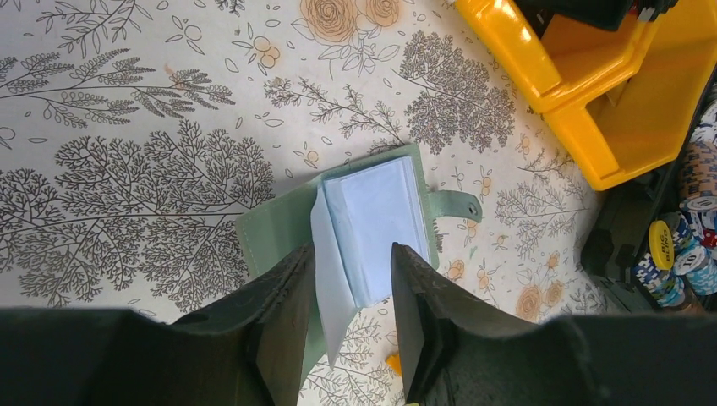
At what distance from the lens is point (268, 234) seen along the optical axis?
0.21 m

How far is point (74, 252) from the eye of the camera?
0.18 meters

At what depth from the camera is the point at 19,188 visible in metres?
0.17

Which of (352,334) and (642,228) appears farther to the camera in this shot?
(642,228)

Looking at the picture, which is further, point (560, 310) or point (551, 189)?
point (560, 310)

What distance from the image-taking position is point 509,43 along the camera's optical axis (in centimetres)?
25.7

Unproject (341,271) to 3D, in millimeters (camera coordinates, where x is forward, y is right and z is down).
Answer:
(247, -13, 43)

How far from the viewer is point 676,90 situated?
331mm

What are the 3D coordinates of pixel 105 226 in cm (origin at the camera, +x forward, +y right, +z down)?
(18.4, -13.0, 1.0)

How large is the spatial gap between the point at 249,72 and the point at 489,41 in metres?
0.17

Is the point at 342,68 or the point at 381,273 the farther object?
the point at 381,273

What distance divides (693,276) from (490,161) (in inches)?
12.55

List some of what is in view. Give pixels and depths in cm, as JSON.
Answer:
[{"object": "light-blue inner panel", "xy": [376, 216], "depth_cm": 25.1}]

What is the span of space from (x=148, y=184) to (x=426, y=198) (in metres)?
0.18

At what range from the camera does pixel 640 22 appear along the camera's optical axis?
0.26 m

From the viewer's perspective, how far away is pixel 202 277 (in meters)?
0.21

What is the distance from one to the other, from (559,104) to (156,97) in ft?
0.91

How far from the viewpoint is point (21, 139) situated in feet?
0.54
